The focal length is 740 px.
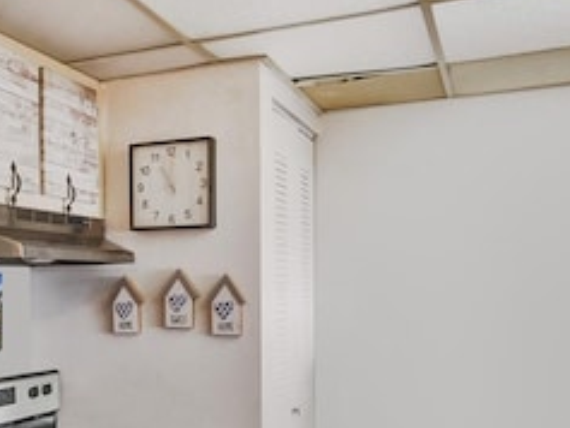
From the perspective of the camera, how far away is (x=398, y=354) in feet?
11.0

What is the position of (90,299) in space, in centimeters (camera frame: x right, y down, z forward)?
(-74, 32, 275)

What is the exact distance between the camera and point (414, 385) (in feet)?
10.9

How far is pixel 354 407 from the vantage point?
3357mm

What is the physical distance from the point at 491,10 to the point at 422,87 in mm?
809

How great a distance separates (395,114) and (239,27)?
1242 millimetres

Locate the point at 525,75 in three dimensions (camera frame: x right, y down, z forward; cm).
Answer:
(83, -49, 310)

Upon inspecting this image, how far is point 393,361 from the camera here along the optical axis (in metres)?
3.34

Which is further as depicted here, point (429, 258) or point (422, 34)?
point (429, 258)

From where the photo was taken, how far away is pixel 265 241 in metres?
2.66

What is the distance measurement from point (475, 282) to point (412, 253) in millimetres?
266

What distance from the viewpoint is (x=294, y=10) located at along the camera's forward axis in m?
2.26

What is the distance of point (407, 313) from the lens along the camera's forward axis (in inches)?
132

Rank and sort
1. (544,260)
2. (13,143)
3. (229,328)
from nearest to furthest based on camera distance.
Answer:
(13,143) < (229,328) < (544,260)

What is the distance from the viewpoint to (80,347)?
2741mm

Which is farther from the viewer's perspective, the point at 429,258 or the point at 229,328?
the point at 429,258

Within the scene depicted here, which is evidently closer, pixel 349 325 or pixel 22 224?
pixel 22 224

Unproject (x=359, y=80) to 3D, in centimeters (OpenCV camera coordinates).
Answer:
(25, -49, 302)

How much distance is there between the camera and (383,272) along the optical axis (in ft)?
11.1

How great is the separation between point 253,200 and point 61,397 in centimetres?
105

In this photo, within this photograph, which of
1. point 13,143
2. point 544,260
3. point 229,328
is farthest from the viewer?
point 544,260

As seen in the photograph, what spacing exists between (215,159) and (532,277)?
1.40 metres

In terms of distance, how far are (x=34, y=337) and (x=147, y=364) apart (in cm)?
47
